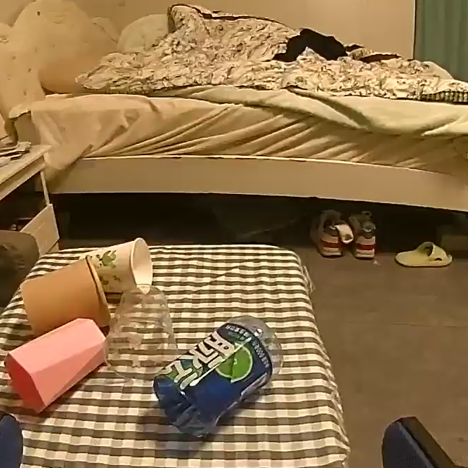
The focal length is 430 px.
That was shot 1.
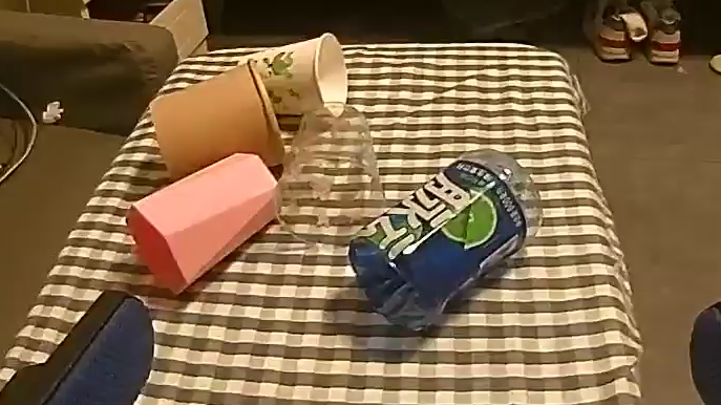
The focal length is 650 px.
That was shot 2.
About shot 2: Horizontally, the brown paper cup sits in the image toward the left.
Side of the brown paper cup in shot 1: left.
